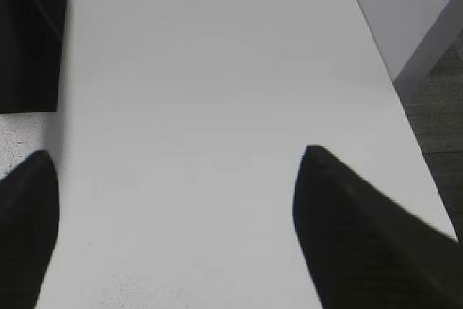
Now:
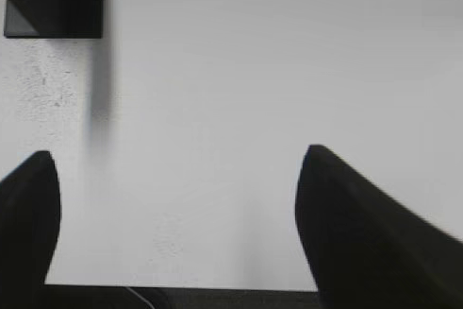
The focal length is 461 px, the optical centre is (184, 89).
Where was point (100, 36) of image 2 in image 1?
[54, 106]
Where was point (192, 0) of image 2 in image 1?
[141, 79]
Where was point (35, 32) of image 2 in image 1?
out of view
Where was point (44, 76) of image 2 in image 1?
out of view
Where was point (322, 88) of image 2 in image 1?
[264, 146]
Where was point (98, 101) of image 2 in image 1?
hidden
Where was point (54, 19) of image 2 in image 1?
[11, 90]
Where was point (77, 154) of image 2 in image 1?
hidden
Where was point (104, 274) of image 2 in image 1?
out of view
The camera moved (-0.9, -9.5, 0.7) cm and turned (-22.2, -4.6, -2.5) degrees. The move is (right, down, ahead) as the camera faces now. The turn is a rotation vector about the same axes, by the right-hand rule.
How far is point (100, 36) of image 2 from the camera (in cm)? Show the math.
Same point in image 1: (54, 106)
Lens distortion: small
Corrected for the turn = (54, 106) rotated by (22.2, 4.6, 2.5) degrees = (90, -83)
Shift in y = -83 - 36 = -119 px
Pixels from centre = -83 - 89 = -172 px
Depth = (focal length * move down - pixels from centre * move ahead) / shift = (461 * (-9.5) - (-172) * 0.7) / (-119) = (-4379.5 - (-120.4)) / (-119) = -4259.1 / (-119) = 35.8 cm
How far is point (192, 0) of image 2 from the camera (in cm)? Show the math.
Same point in image 1: (141, 79)
Lens distortion: small
Corrected for the turn = (141, 79) rotated by (22.2, 4.6, 2.5) degrees = (181, -112)
Shift in y = -112 - 0 = -112 px
Pixels from centre = -112 - 89 = -201 px
Depth = (focal length * move down - pixels from centre * move ahead) / shift = (461 * (-9.5) - (-201) * 0.7) / (-112) = (-4379.5 - (-140.7)) / (-112) = -4238.8 / (-112) = 37.8 cm
